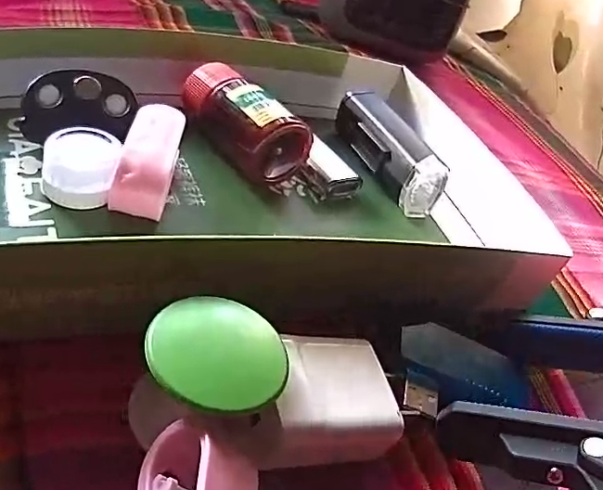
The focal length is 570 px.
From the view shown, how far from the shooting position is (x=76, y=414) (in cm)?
13.1

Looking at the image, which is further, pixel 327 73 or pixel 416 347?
pixel 327 73

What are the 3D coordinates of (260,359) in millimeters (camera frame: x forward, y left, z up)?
(127, 9, -26)

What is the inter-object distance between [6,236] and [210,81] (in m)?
0.109

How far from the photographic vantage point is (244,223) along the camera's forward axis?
0.208m

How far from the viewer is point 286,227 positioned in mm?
216

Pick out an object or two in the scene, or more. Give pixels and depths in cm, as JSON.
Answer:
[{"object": "white charger block", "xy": [338, 406], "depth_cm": 13.6}, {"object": "black disc", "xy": [78, 99], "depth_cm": 20.5}, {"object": "white cap", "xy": [83, 164], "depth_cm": 17.6}, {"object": "green round lid", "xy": [217, 354], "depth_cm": 12.4}, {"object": "green box", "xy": [217, 282], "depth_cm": 15.2}, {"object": "red bottle", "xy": [245, 118], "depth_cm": 21.6}]

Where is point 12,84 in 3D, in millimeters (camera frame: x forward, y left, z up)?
(224, 121, 77)

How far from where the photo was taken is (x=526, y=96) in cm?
56.1

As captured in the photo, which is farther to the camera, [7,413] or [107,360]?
[107,360]

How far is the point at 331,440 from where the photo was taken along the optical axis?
0.435 ft

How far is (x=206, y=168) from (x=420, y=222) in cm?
9.8

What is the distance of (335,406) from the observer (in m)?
0.136

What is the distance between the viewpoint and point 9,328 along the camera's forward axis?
131mm

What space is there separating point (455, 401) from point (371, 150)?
0.135m

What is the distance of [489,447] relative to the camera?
151 mm

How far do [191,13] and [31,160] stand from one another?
22.5 cm

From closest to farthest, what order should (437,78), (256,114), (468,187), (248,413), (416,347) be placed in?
(248,413) → (416,347) → (256,114) → (468,187) → (437,78)
